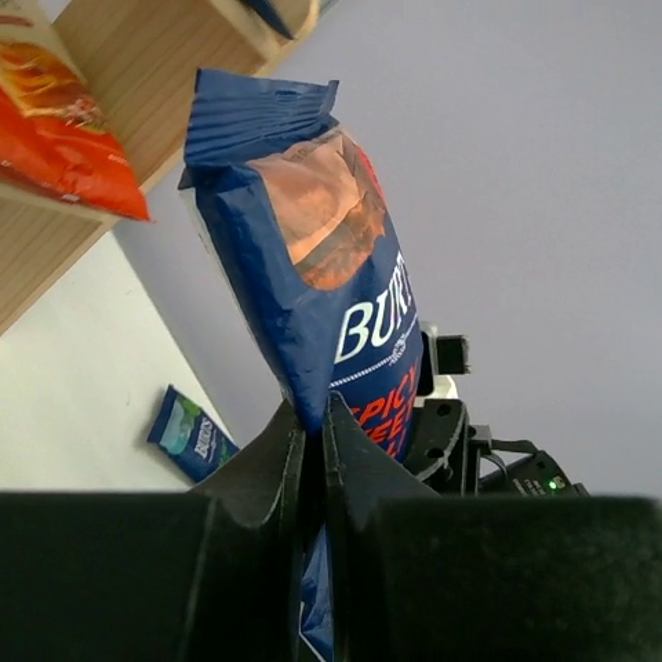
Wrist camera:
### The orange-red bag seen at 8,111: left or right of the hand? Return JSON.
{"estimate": "left"}

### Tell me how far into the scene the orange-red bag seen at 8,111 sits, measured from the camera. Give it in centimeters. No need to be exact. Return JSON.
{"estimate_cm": 37}

